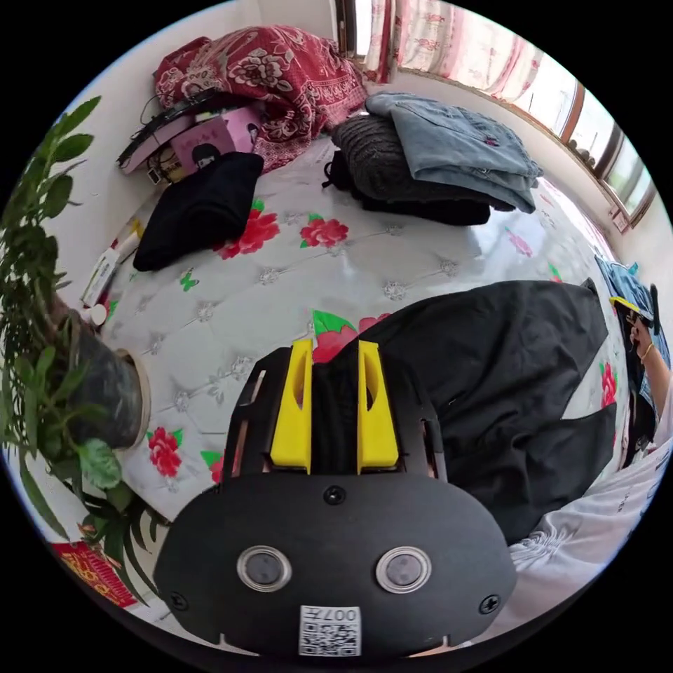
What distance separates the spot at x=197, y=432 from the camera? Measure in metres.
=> 0.224 m
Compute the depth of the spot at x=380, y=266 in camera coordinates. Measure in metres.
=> 0.296 m
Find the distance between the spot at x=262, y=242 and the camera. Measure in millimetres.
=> 317 mm
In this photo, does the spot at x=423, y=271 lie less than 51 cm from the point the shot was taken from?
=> Yes
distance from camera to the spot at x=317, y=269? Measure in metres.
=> 0.295 m
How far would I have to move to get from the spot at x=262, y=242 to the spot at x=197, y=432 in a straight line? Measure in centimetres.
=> 33.3 cm
